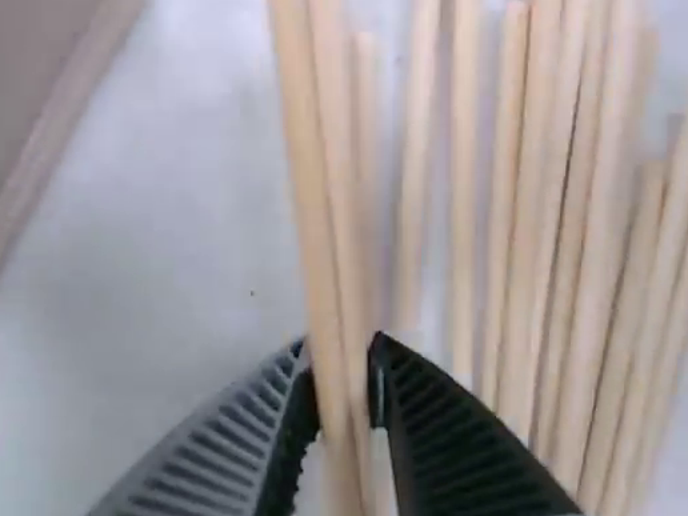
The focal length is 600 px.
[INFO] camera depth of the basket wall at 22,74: 13.3 centimeters
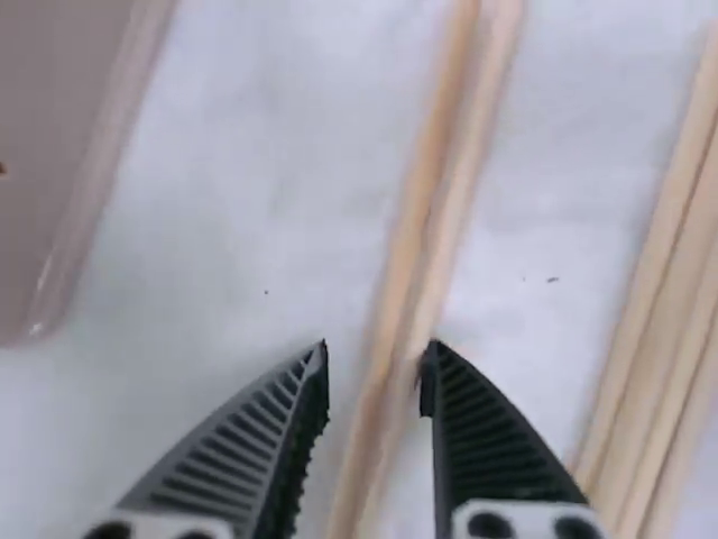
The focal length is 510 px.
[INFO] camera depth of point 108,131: 13.1 centimeters
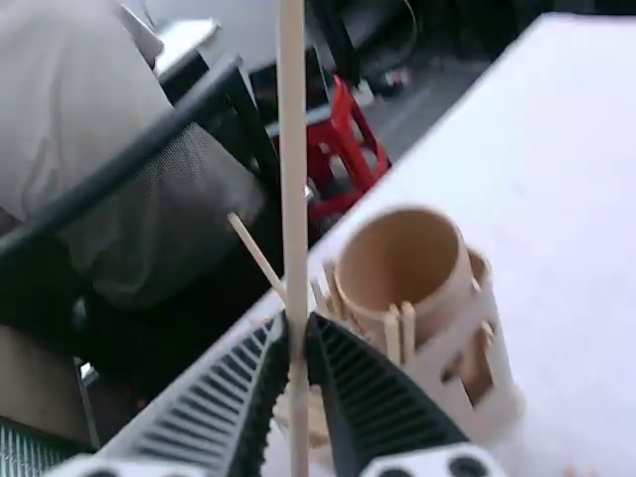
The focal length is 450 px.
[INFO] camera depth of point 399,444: 8.4 centimeters
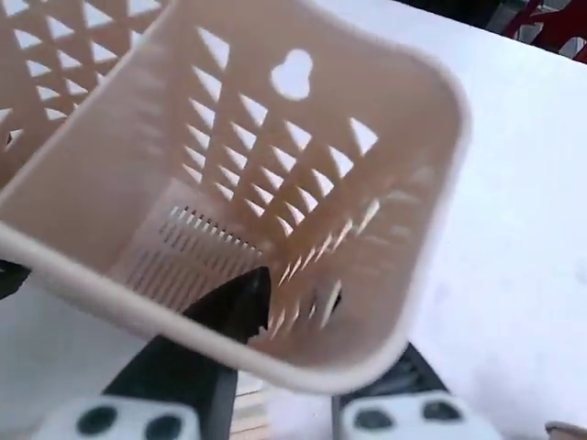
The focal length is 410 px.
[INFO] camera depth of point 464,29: 31.2 centimeters
